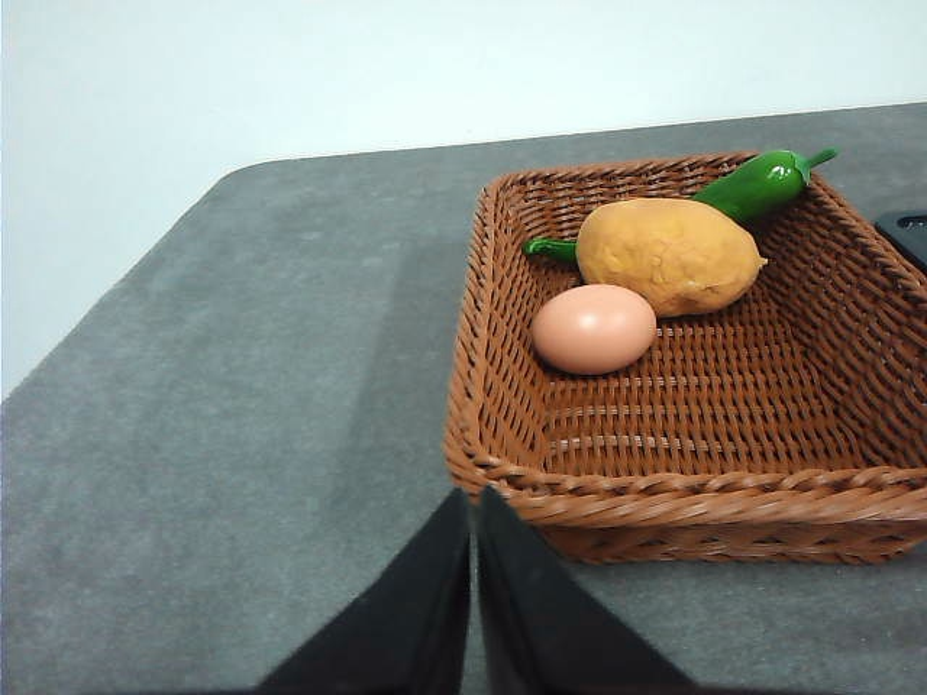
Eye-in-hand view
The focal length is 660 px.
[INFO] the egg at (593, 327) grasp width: 6.0 cm
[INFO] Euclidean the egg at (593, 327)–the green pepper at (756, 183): 14.6 cm
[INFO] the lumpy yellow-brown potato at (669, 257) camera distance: 32.6 cm
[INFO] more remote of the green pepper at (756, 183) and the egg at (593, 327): The green pepper
